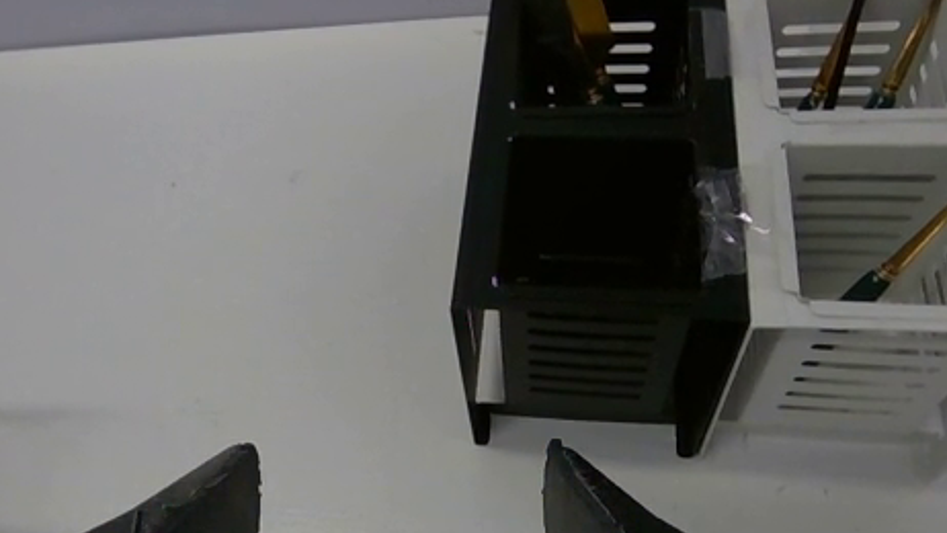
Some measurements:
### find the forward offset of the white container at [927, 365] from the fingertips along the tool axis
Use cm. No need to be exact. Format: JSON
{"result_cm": 12}

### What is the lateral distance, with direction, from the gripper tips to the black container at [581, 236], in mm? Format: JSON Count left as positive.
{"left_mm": -78}

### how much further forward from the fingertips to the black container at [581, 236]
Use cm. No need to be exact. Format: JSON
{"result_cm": 22}

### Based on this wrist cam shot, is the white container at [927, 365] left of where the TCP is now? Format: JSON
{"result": false}

